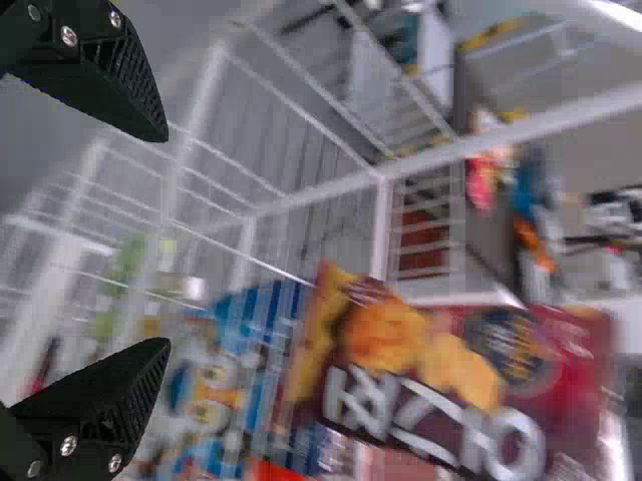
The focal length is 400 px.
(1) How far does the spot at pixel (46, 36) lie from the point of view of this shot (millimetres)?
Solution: about 91 mm
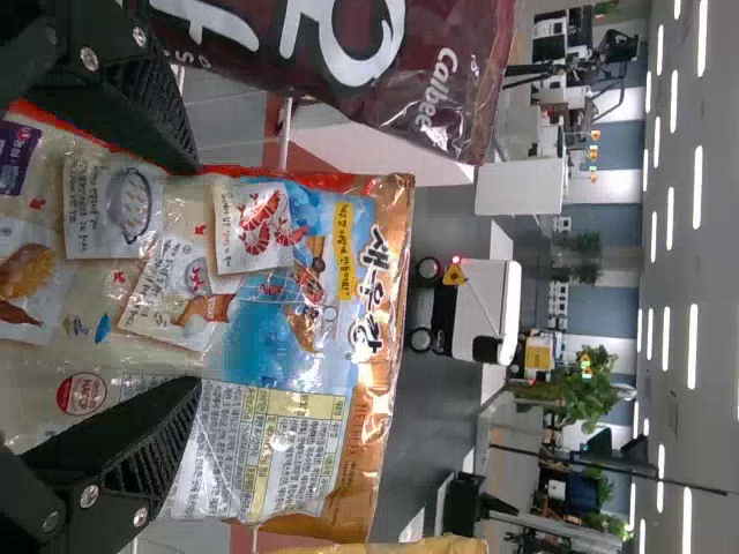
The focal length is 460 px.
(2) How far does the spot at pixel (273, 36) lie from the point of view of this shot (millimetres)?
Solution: about 175 mm
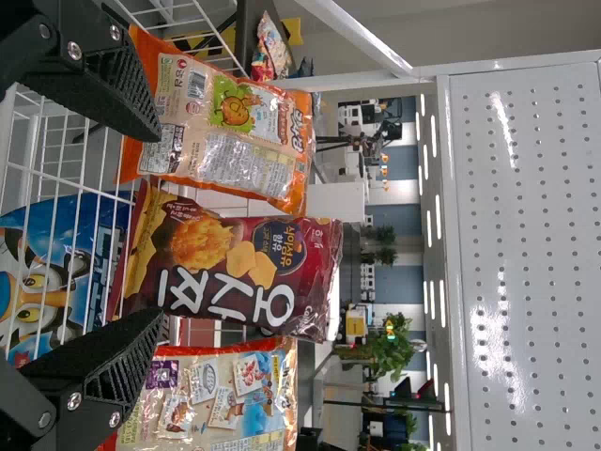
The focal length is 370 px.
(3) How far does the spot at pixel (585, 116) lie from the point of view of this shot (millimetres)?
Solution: about 413 mm
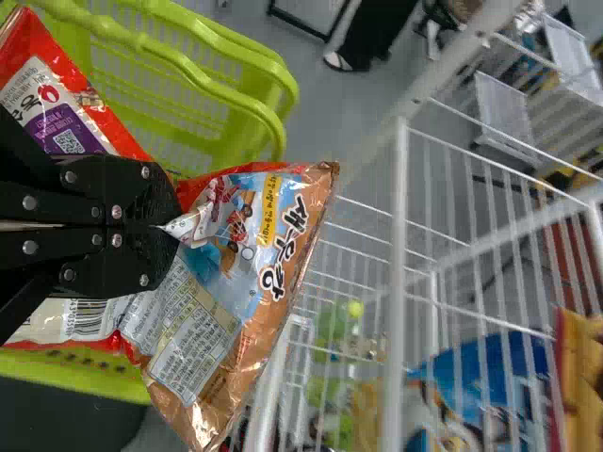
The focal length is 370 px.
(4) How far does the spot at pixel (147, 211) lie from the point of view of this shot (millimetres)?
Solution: about 150 mm
